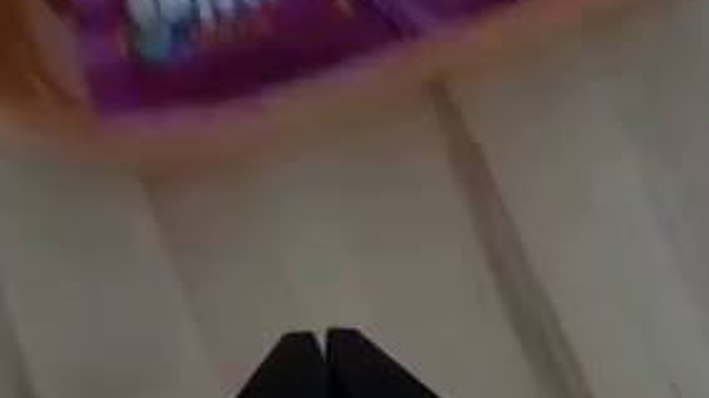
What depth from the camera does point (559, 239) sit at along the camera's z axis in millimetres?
244

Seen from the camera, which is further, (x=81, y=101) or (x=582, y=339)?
(x=582, y=339)

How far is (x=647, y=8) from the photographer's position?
26.2 centimetres

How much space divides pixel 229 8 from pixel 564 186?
11.3 cm

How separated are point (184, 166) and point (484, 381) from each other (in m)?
0.102

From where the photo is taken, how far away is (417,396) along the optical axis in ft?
0.272

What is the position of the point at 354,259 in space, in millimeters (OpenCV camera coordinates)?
(-1, 17, 229)

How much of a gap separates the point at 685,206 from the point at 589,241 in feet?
0.104

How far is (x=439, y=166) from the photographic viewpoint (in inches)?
9.39

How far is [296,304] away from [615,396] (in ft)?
0.307

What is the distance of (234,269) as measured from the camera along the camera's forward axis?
8.67 inches

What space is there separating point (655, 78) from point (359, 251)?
0.104 m

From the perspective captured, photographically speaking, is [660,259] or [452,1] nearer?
[452,1]

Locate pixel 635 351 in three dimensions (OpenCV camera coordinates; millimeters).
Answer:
(78, 43, 244)

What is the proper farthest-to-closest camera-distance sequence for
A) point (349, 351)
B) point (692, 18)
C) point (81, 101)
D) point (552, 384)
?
1. point (692, 18)
2. point (552, 384)
3. point (81, 101)
4. point (349, 351)

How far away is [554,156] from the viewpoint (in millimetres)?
247

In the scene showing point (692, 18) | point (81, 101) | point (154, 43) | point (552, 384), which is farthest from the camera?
point (692, 18)

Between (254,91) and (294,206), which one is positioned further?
(294,206)

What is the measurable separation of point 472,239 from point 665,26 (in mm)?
90

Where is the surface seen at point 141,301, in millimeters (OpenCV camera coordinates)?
(-57, 28, 213)

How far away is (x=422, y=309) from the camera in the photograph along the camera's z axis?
231 mm

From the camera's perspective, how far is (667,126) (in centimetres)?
25.7

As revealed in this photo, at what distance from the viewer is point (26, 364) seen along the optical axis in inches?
8.02
